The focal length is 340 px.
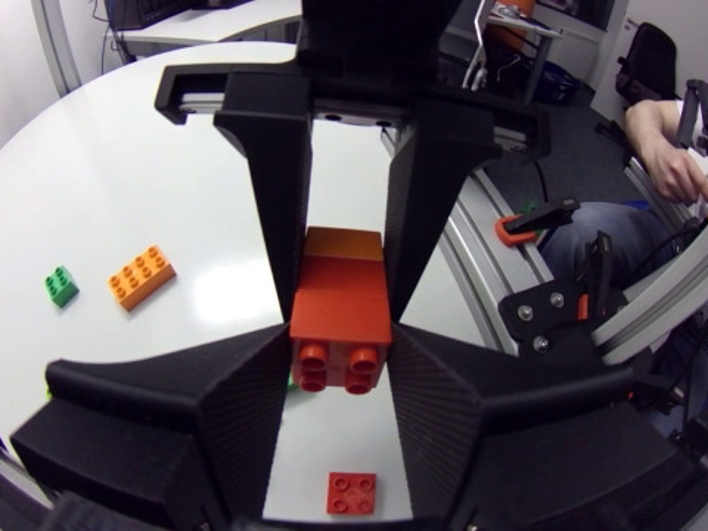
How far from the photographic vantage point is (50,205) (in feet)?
1.05

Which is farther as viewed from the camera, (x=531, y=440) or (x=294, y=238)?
(x=294, y=238)

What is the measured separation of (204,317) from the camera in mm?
268

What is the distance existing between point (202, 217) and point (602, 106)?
10.833 ft

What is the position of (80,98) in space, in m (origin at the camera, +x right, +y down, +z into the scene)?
(-0.621, -0.369, 0.498)

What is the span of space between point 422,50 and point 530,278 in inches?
9.31

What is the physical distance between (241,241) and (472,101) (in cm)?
26.3

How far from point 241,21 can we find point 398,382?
3.493ft

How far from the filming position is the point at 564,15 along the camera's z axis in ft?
6.05

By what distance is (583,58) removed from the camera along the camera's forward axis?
2176 millimetres

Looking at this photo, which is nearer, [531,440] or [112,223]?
[531,440]

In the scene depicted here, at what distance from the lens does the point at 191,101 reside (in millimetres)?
110

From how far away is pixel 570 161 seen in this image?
1.64 metres

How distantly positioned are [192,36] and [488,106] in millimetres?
949

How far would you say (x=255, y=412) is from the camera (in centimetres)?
6.8

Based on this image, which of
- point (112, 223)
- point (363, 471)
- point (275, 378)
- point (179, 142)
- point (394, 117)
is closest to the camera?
point (275, 378)

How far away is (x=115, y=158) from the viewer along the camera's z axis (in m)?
0.38

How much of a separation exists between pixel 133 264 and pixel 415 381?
0.29 metres

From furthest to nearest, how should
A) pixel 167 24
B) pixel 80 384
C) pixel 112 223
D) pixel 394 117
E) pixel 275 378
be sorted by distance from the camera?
pixel 167 24 → pixel 112 223 → pixel 394 117 → pixel 275 378 → pixel 80 384

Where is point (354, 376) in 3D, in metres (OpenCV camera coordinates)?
(0.000, 0.037, 0.106)

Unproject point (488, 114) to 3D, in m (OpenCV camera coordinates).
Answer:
(0.049, -0.053, 0.105)

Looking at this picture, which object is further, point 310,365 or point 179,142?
point 179,142

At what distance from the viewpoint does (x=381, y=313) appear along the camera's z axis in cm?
10.7
